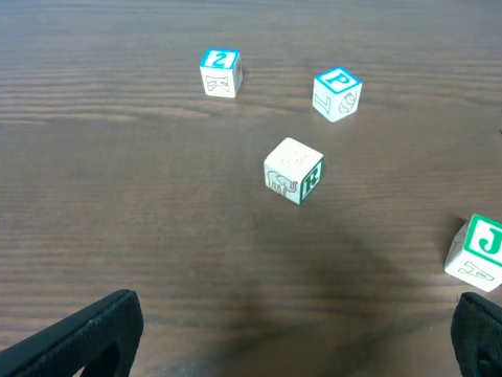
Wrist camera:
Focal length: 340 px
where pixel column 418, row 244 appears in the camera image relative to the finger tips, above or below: above
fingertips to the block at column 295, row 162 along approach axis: 5.6 in
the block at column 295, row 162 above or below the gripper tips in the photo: above
